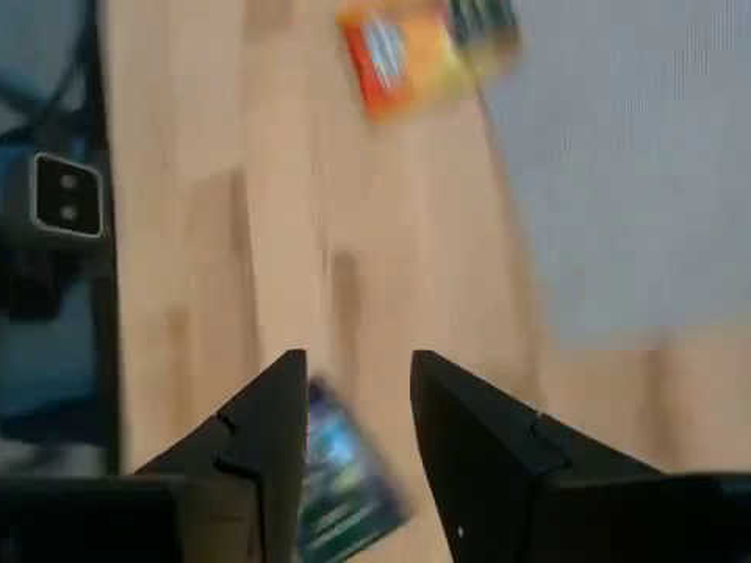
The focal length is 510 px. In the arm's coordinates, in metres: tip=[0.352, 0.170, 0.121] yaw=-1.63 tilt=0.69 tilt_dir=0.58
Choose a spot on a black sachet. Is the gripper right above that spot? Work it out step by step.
Black sachet: pixel (341, 468)
Going straight down, the gripper lands at: (471, 372)
Error right in the picture ≈ -0.060 m
Error up in the picture ≈ -0.044 m
Picture right, in the arm's axes = (cos(yaw), sin(yaw)) = (cos(-1.63), sin(-1.63)) = (-0.059, -0.998)
Picture up, in the arm's axes = (-sin(yaw), cos(yaw)) = (0.998, -0.059)
Move = error right * picture right + error up * picture up = -0.060 * (-0.059, -0.998) + (-0.044) * (0.998, -0.059) = (-0.040, 0.062) m
Target = tip + move = (0.352, 0.170) + (-0.040, 0.062) = (0.312, 0.232) m
Distance to move = sqrt((-0.040)^2 + 0.062^2) = 0.074 m
Lined up (within 0.02 m)? 0.074 >= 0.02, so no
